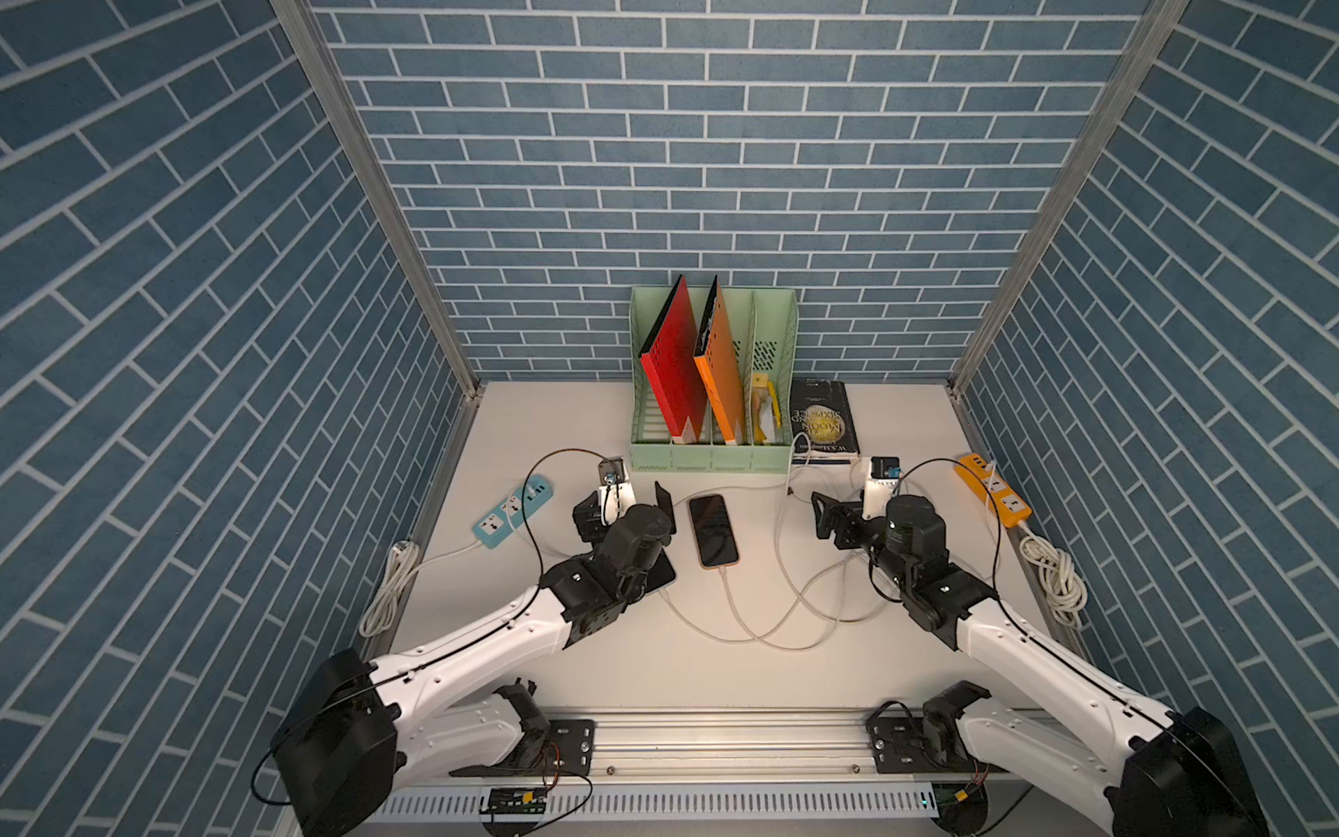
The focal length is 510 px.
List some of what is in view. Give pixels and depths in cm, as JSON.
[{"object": "orange box folder", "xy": [715, 356], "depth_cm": 87.4}, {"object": "green file organizer", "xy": [761, 324], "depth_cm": 105.7}, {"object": "black book with gold moon", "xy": [819, 409], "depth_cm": 114.8}, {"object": "yellow packet in organizer", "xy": [766, 412], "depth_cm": 111.8}, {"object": "red box folder", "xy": [671, 362], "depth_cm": 86.0}]
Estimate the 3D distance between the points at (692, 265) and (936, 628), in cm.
75.8
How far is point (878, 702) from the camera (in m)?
0.796
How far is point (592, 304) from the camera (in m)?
1.099
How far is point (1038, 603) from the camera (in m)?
0.914
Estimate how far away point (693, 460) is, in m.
1.048
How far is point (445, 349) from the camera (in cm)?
116.9
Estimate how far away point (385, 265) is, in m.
0.949
